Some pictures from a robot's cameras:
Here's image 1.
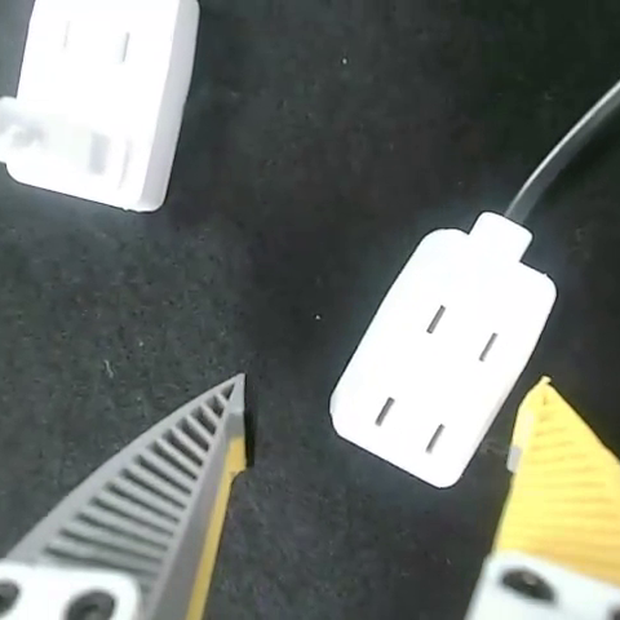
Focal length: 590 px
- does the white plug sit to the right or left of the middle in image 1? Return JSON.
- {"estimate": "right"}
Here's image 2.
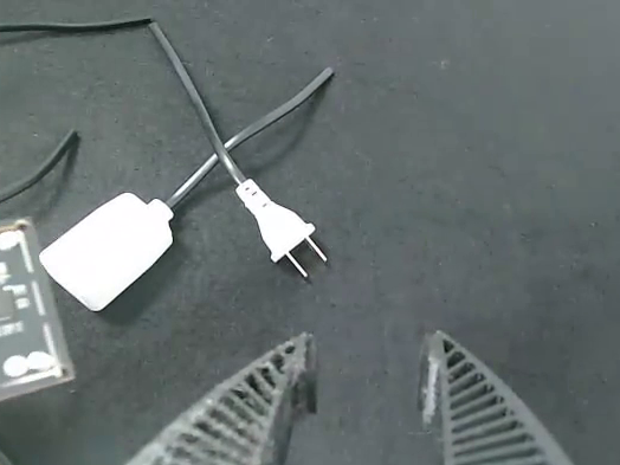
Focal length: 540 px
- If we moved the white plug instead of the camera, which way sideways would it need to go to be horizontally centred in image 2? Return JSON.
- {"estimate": "right"}
